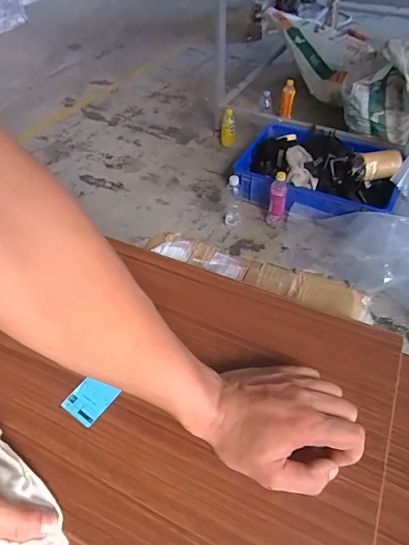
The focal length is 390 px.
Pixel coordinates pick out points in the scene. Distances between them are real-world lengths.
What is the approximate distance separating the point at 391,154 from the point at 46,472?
1494 mm

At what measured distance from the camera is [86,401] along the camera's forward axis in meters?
0.396

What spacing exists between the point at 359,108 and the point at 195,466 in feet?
5.389

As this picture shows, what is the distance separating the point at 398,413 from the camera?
0.403 m

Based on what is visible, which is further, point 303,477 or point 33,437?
point 33,437

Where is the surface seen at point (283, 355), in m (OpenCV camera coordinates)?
(0.086, 0.090, 0.434)

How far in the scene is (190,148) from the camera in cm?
184.3

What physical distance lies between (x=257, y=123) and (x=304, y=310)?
157.5 cm

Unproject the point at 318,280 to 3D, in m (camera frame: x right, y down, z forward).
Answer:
(0.157, 0.011, 0.544)

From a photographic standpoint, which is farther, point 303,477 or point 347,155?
point 347,155

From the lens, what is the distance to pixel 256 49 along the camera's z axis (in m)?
2.577

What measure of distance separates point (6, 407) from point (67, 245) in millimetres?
261

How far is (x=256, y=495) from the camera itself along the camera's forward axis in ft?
1.112

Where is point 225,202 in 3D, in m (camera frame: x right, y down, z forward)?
(0.083, -0.279, 1.568)

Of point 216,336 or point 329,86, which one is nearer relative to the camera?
point 216,336

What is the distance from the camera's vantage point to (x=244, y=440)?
0.333 metres

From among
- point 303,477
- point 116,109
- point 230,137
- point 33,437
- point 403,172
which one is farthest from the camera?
point 116,109

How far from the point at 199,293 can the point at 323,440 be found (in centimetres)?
22.4

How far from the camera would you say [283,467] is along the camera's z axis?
12.96 inches

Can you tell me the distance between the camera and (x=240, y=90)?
2017 mm

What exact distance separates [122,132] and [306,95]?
929 millimetres

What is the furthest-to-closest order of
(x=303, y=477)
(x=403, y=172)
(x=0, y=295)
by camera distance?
(x=403, y=172) > (x=303, y=477) > (x=0, y=295)

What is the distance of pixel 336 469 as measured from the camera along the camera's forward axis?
344mm
